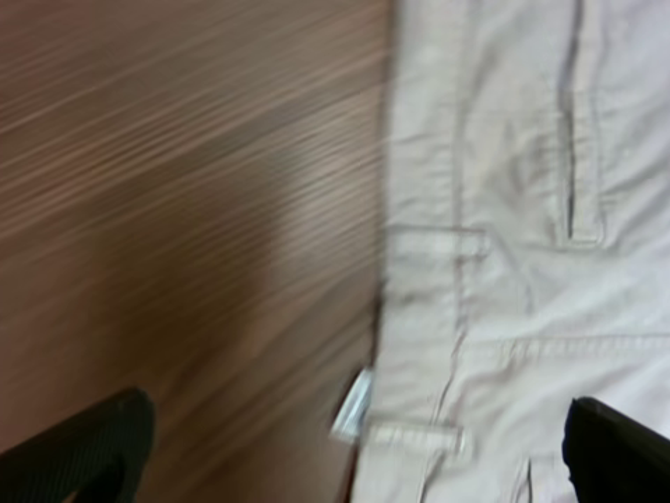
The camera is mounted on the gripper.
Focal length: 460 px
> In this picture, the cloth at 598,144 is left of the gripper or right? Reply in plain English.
That's right.
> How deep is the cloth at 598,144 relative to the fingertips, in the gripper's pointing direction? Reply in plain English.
Still 19 cm.
